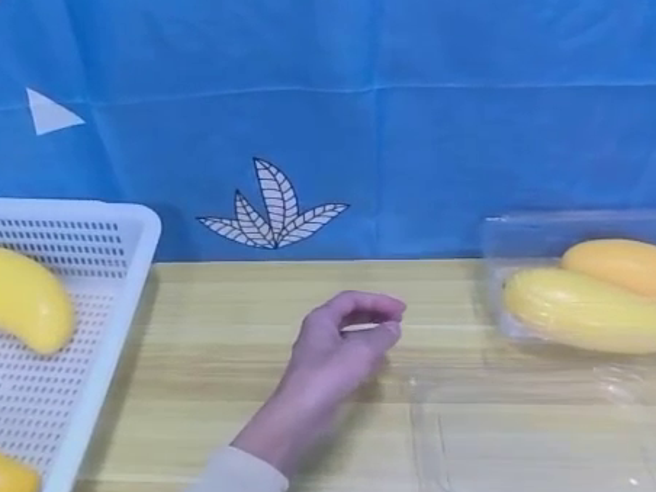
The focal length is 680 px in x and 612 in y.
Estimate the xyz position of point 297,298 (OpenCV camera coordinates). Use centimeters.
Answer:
(-3.2, 6.0, 71.6)

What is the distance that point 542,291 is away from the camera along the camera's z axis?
617 millimetres

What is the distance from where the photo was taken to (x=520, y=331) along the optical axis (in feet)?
1.990

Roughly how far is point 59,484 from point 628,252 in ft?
1.739

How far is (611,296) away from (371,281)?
22.5 centimetres

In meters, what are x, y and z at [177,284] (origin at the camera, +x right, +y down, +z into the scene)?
(-0.160, 0.045, 0.713)

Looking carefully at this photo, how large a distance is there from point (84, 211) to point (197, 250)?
0.409 ft

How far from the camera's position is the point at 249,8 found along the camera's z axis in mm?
519

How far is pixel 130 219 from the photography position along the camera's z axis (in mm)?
651

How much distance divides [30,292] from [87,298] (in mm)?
54

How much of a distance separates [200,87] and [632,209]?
1.375 ft

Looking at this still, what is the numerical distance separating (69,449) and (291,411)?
0.163m

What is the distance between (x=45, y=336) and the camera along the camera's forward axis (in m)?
0.638

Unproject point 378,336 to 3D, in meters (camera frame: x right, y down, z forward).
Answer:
(0.036, 0.074, 0.514)

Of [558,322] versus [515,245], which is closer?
[558,322]

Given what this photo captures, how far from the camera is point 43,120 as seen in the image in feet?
1.956

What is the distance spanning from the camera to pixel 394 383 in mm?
620

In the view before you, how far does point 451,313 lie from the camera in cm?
68.2

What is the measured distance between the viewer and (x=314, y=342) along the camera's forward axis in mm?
492
